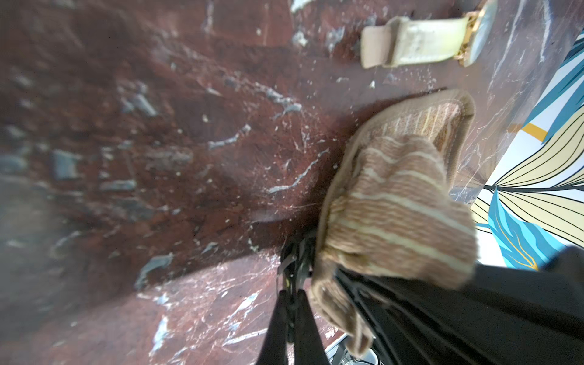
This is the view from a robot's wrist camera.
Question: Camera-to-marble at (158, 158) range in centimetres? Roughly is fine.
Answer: 6 cm

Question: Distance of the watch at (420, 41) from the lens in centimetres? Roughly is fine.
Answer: 8 cm

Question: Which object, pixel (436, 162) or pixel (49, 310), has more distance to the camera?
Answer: Pixel (436, 162)

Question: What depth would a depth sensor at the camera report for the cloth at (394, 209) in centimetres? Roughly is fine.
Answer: 8 cm

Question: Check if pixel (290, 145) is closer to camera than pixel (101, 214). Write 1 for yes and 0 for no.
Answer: 0

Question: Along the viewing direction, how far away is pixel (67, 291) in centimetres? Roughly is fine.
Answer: 6 cm

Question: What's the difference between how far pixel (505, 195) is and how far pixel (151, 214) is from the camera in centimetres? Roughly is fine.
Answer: 37 cm

